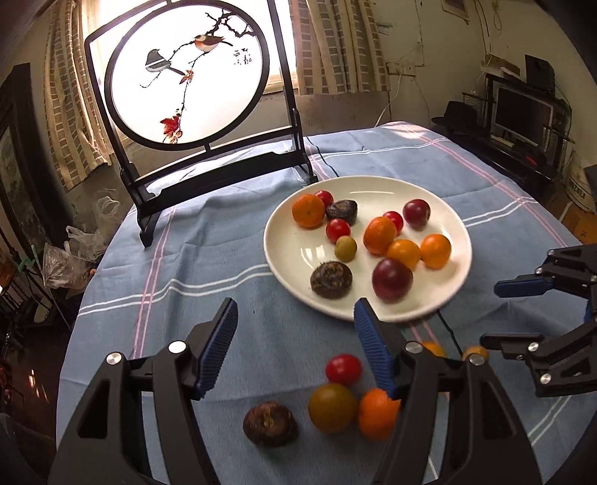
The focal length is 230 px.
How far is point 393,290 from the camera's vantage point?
0.193 metres

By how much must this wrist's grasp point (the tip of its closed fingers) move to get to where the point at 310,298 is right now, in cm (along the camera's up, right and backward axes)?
(-1.5, 1.5, -8.3)

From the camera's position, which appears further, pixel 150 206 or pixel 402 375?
pixel 150 206

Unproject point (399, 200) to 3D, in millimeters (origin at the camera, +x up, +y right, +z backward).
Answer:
(69, 161, -323)

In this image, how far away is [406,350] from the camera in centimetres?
7.2

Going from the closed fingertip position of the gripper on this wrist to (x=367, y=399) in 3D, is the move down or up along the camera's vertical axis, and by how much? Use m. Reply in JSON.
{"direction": "down", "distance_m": 0.073}

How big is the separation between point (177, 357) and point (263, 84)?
0.426 m

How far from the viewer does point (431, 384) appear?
0.053 m

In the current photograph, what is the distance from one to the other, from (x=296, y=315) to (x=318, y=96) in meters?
1.075

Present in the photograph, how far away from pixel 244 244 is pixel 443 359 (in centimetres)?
29.3

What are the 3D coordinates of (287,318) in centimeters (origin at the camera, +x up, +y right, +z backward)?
(-7.4, -0.8, -22.4)

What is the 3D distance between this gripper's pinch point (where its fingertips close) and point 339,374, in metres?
0.078

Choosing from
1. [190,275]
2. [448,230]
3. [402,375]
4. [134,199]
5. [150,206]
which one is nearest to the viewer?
[402,375]

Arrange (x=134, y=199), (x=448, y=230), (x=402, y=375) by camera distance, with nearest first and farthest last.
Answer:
1. (x=402, y=375)
2. (x=448, y=230)
3. (x=134, y=199)

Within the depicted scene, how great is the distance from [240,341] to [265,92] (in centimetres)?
104.4

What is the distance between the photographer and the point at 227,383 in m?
0.178

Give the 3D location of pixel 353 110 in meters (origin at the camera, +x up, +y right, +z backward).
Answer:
(0.692, 0.299, -1.001)

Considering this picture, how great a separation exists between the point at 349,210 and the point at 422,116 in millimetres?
1212

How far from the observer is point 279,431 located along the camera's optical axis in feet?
0.424

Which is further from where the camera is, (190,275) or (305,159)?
(305,159)

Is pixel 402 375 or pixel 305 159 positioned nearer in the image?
pixel 402 375

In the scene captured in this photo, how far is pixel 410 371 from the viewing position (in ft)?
0.212

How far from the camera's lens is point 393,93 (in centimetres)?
93.4

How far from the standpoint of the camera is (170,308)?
0.775ft

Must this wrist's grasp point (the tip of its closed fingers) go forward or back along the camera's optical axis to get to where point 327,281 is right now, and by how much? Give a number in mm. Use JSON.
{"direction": "forward", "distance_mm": 89}

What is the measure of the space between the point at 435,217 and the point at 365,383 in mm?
238

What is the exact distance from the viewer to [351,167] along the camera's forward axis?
455 millimetres
